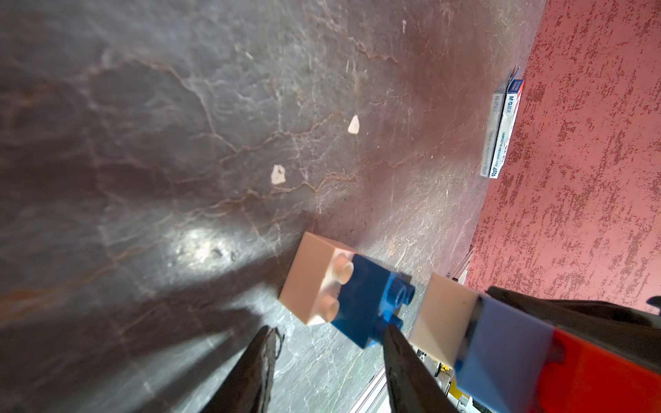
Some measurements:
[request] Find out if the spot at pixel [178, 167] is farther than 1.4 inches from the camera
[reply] yes
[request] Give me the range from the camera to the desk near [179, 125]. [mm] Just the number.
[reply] 59
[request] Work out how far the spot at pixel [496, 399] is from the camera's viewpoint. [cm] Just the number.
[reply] 7.6
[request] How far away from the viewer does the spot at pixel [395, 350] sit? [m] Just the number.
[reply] 0.078
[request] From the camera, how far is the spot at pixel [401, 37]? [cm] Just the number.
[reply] 12.4
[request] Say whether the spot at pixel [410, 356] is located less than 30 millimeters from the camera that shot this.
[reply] no
